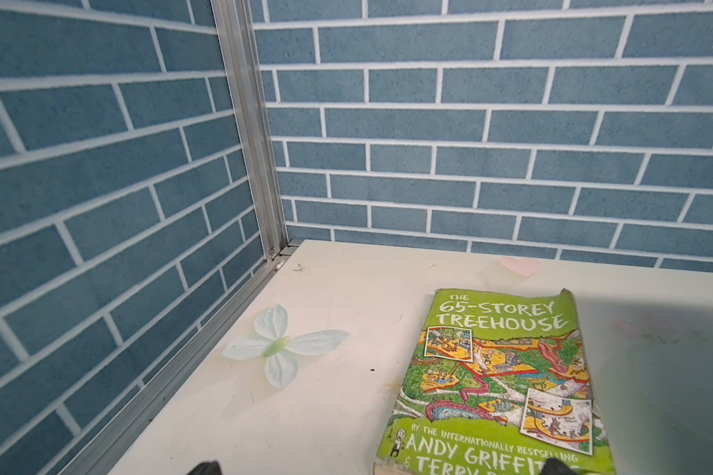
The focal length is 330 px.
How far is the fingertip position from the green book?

149 mm

